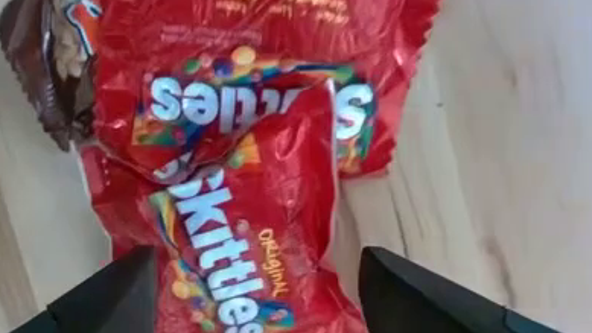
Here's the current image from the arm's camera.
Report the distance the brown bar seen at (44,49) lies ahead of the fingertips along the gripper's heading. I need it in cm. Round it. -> approx. 4 centimeters
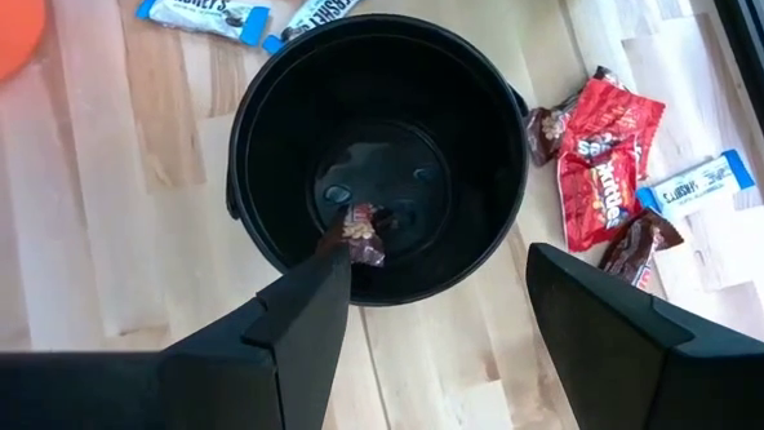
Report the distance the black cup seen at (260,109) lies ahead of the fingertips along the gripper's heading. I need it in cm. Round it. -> approx. 12 centimeters
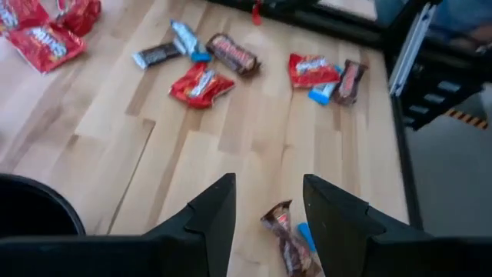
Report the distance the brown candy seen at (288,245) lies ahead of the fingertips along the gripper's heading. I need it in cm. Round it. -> approx. 12 centimeters
